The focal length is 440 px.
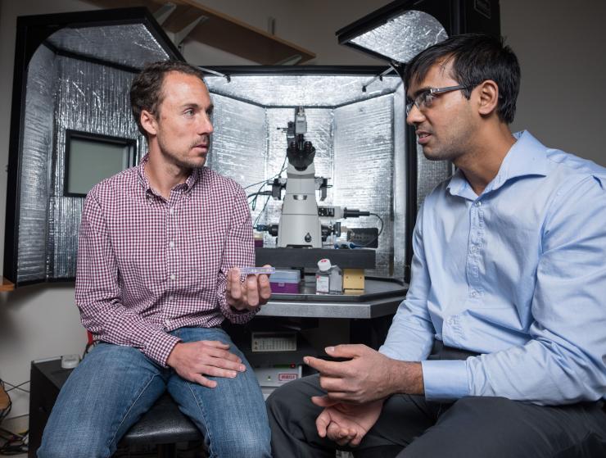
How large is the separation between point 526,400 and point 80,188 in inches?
71.1

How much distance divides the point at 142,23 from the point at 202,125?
492 millimetres

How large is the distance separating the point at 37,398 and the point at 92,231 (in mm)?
722

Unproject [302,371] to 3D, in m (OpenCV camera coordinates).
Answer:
(0.00, 0.53, 1.65)

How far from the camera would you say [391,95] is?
77.5 inches

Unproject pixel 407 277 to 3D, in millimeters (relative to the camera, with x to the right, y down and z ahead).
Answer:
(426, 197, 1794)

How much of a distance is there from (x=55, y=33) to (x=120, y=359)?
1235 mm

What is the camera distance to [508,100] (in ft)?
3.15

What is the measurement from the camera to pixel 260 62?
8.84ft

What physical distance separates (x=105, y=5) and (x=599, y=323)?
2.21 metres

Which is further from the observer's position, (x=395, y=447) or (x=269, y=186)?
(x=269, y=186)

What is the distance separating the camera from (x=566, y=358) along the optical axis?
27.2 inches

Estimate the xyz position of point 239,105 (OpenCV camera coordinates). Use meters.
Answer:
(-0.30, -0.59, 2.08)

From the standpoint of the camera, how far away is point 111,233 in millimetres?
1104

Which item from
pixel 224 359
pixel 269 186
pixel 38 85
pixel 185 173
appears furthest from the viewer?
pixel 269 186

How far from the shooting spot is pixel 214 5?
242 centimetres

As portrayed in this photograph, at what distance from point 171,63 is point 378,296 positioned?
93 cm

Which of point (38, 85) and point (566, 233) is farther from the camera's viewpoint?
point (38, 85)

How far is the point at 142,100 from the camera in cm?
122

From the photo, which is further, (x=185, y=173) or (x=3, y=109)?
(x=3, y=109)

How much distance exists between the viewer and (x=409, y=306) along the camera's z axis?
105cm

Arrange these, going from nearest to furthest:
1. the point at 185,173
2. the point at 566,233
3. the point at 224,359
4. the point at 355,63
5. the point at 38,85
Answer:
the point at 566,233 < the point at 224,359 < the point at 185,173 < the point at 38,85 < the point at 355,63

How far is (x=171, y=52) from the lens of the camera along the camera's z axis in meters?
1.68
